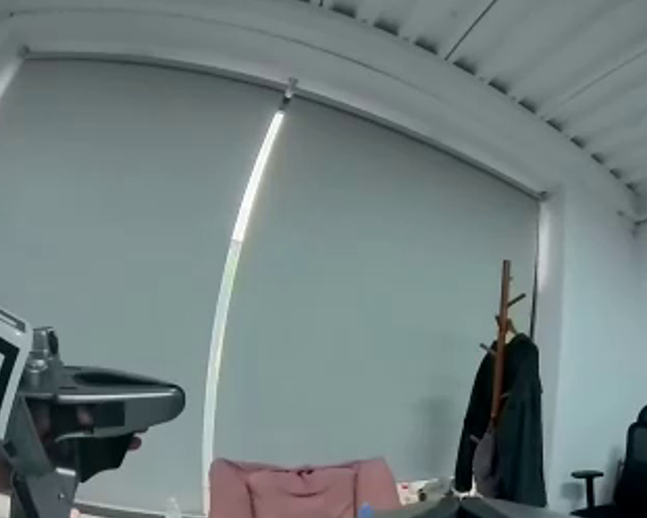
Order the spot at <265, 487> and the coat at <504, 427> by distance to the camera: which is closest? Reply in plain English.
Answer: Comparing the spot at <265, 487> and the coat at <504, 427>, the smaller distance from the camera belongs to the coat at <504, 427>.
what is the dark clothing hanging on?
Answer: it's hanging on a wooden coat stand.
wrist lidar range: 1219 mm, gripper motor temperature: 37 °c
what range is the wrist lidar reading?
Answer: the wrist lidar is reading 1219 mm.
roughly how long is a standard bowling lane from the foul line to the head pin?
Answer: it's about 18 metres, or 60 feet.
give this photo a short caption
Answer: pink chair in front of closed grey blinds
From this vantage point, how far off is the stand at <504, 319>? Reply in plain English.
Answer: The depth of the stand at <504, 319> is 3.7 feet.
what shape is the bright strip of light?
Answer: it's a long, thin strip with a slight curve.
